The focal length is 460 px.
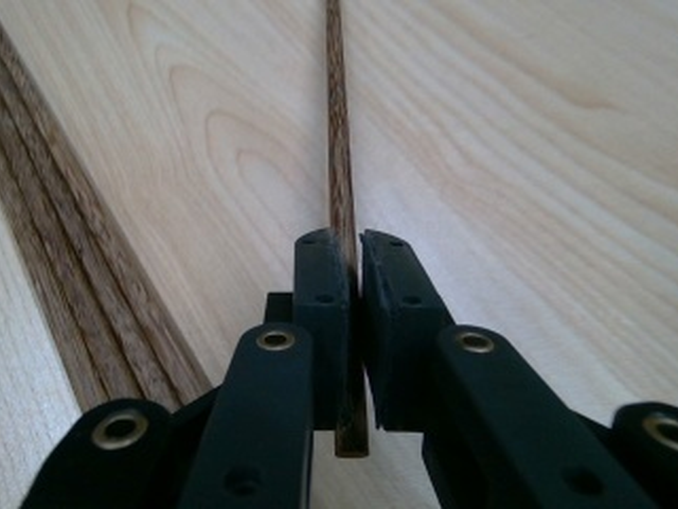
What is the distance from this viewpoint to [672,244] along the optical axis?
14.7 cm

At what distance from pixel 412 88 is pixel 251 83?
60 millimetres

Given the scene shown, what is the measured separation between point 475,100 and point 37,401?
0.169 m

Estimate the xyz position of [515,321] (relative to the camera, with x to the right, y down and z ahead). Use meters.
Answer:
(0.049, 0.018, 0.130)

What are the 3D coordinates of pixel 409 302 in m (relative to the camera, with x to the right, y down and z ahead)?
(0.012, 0.008, 0.080)

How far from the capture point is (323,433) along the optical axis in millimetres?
107

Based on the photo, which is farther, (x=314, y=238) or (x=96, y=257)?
(x=96, y=257)

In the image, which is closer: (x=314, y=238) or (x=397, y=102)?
(x=314, y=238)

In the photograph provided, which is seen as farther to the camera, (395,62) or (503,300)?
(395,62)

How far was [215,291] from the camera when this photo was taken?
0.417ft

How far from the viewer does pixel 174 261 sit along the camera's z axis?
0.131 meters

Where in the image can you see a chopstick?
(335, 136)

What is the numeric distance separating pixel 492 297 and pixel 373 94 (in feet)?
0.284

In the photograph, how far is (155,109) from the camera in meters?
0.160

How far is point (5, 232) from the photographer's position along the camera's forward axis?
13.1cm

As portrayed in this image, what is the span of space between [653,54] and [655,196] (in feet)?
0.253

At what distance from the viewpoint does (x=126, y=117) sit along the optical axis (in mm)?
157

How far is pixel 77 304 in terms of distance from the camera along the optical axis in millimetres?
120
